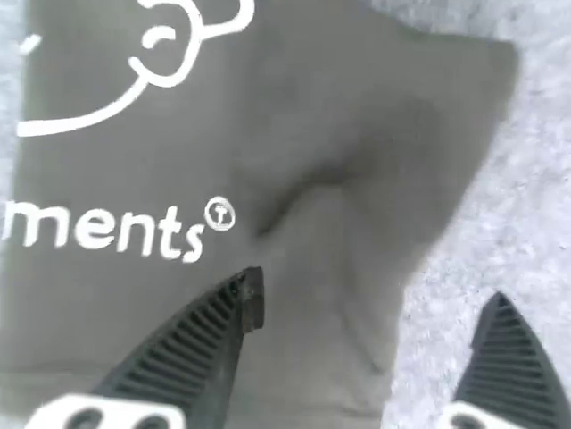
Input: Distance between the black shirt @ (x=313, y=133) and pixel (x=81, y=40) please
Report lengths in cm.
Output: 8.7 cm
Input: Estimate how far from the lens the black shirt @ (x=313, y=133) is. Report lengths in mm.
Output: 154 mm
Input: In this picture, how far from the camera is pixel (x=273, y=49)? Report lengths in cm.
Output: 14.3 cm
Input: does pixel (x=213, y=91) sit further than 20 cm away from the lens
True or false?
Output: false
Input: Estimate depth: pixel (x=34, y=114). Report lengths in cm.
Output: 14.3 cm
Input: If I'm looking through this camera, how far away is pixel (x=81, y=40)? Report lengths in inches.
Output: 5.5 in
